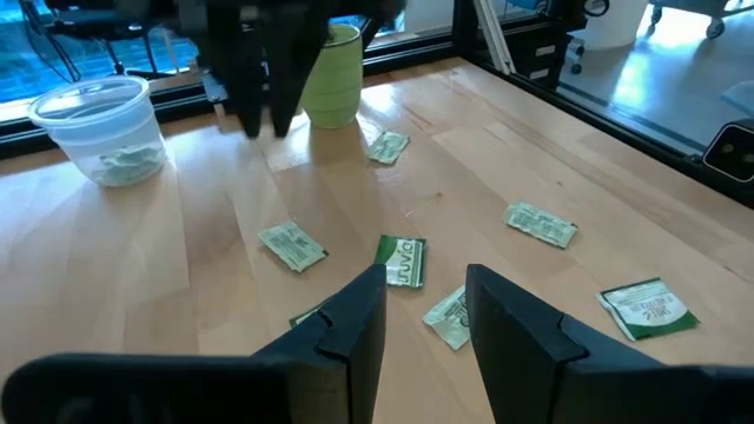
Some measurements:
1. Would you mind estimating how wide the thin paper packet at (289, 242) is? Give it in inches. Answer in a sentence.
The true width of the thin paper packet at (289, 242) is 1.2 in.
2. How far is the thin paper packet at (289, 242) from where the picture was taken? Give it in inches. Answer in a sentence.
The range from the camera to the thin paper packet at (289, 242) is 13.1 in.
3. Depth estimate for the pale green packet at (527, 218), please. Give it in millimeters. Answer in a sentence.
The distance between the lens and the pale green packet at (527, 218) is 344 mm.
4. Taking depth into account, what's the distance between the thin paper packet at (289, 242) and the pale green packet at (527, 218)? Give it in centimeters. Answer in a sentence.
distance from the thin paper packet at (289, 242) to the pale green packet at (527, 218) is roughly 21.4 cm
